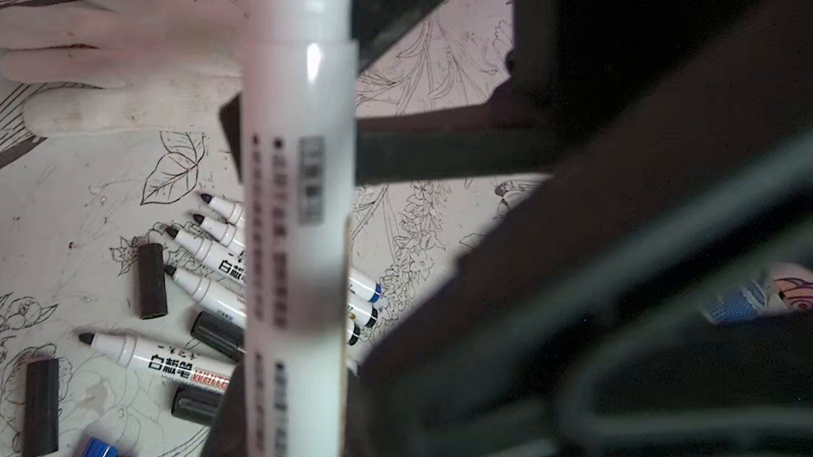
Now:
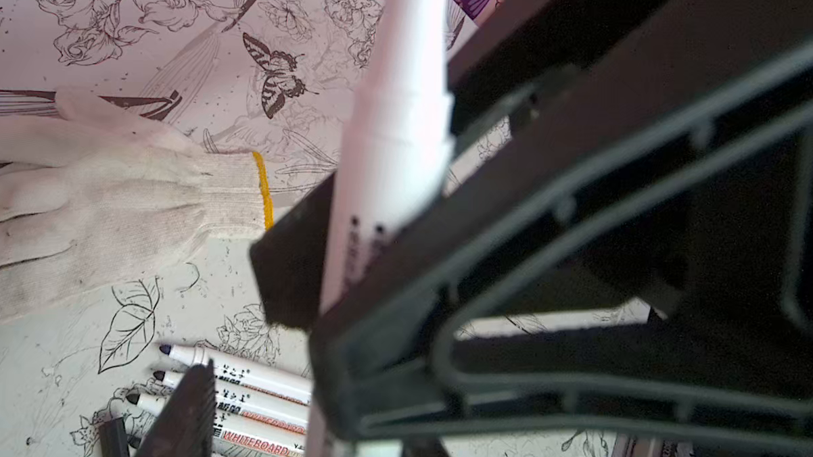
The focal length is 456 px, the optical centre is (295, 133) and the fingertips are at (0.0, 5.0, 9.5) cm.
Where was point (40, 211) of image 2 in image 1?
[101, 46]
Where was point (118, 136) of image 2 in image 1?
[180, 0]
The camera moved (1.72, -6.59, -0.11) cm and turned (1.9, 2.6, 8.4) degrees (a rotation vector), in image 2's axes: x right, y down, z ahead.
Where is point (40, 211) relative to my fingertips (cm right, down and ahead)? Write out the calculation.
In image 1: (101, 46)
Lens distortion: small, but non-square pixels can throw off triangulation
Estimated depth ≈ 27.6 cm
Right of the camera ≈ -15.4 cm
Down from the camera ≈ 4.4 cm
From the fingertips = (right, down, depth) - fingertips = (-15.4, 4.4, 27.6) - (0.0, 5.0, 9.5) = (-15.4, -0.6, 18.1) cm
Is that point where the fingertips would close? no
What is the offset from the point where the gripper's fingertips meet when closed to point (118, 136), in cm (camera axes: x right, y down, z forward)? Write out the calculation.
In image 1: (180, 0)
Lens distortion: small, but non-square pixels can throw off triangulation
Estimated depth ≈ 31.6 cm
Right of the camera = (x - centre x) · depth / focal length = (118 - 295) · 31.6 / 456 = -12.3 cm
Down from the camera = (y - centre y) · depth / focal length = (136 - 133) · 31.6 / 456 = 0.2 cm
From the fingertips = (right, down, depth) - fingertips = (-12.3, 0.2, 31.6) - (0.0, 5.0, 9.5) = (-12.3, -4.8, 22.1) cm
Is that point where the fingertips would close? no
